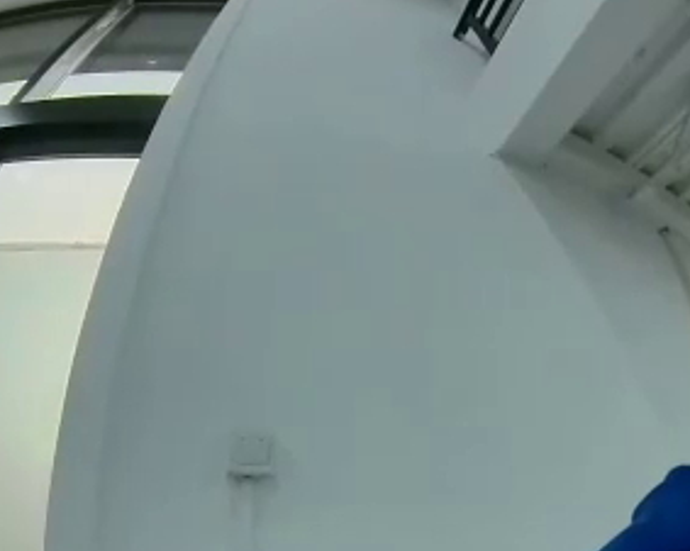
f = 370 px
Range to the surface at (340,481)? The surface at (340,481) sits about 0.62 m away.
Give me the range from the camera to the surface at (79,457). Its depth is about 0.51 m.
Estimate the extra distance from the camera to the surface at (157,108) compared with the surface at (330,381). Just about 0.81 m.
